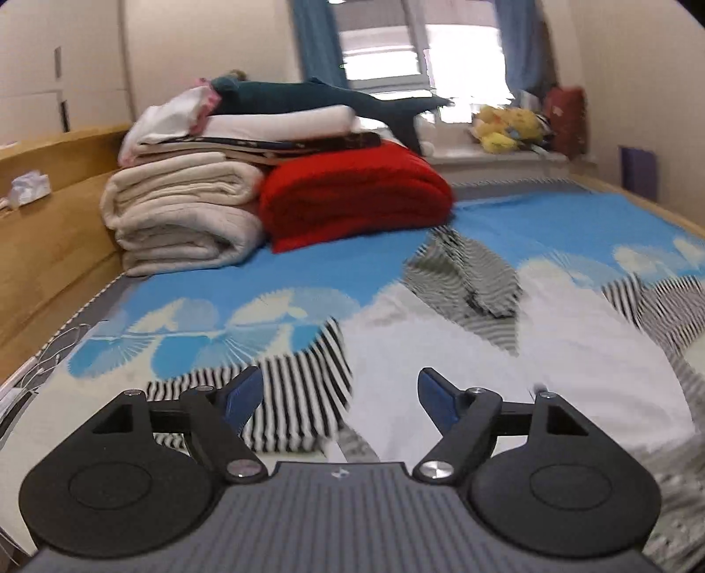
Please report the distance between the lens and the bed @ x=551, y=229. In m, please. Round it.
Its depth is about 0.79 metres.
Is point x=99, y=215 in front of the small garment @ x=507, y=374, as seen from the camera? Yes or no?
no
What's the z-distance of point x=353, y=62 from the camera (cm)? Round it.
About 188 centimetres.
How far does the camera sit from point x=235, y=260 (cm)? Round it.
Depth: 94 centimetres.
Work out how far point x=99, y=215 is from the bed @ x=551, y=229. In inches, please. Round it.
Straight line: 59 inches.
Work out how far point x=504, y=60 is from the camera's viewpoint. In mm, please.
1537 millimetres.
